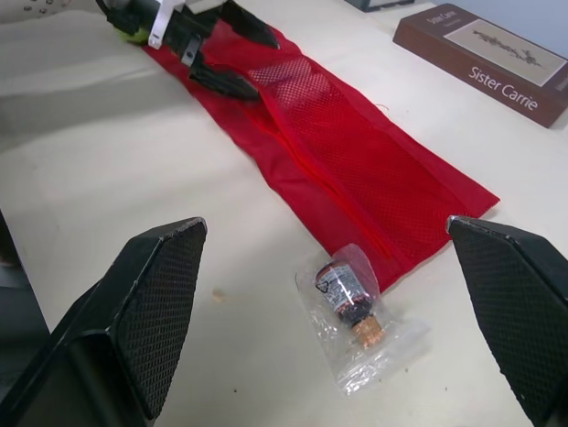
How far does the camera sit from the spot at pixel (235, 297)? 26.4 cm.
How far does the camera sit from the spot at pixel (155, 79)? 41.6 cm.
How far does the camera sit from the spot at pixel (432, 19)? 55.3 cm.
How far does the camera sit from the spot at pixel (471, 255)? 9.0 cm.
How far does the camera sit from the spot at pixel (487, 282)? 8.2 cm.
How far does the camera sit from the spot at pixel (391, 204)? 33.4 cm.
